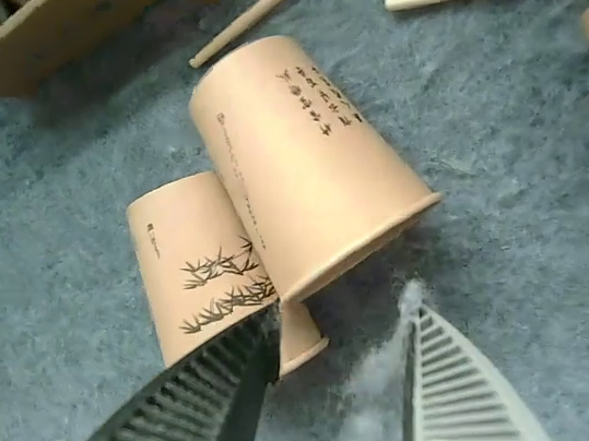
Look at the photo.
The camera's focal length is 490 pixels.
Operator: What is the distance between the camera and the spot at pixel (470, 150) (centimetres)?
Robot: 20.0
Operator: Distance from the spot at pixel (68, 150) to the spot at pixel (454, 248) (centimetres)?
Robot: 21.7
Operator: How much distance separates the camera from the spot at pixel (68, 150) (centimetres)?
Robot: 28.5
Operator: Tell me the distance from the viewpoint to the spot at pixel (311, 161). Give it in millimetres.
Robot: 160
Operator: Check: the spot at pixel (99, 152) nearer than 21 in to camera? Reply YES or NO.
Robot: YES
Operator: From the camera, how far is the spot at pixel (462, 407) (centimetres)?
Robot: 8.8
